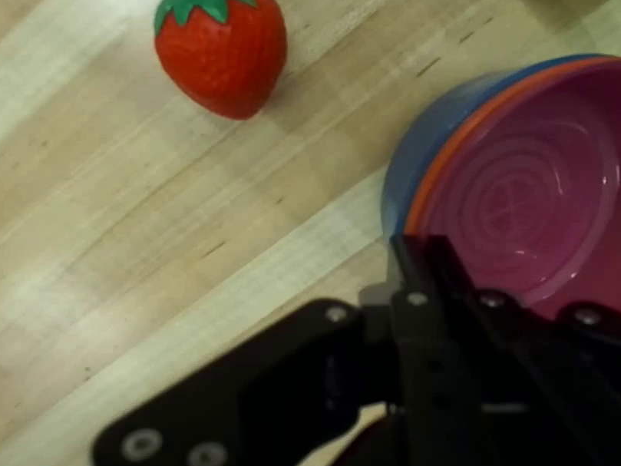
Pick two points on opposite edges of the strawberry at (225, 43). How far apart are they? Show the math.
True size ≈ 4.4 cm
Edge pixels: (157, 9), (281, 71)
Apparent size = sqrt((281 - 157)^2 + (71 - 9)^2) = 139 px
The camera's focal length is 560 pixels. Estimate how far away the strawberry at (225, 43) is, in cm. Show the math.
Depth = focal length * true size / apparent size = 560 * 4.4 / 139 = 17.7 cm
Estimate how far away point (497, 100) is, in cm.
17.0
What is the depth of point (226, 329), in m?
0.269
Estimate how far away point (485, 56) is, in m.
0.226
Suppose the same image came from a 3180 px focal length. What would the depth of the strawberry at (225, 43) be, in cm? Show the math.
Depth = focal length * true size / apparent size = 3180 * 4.4 / 139 = 100.7 cm
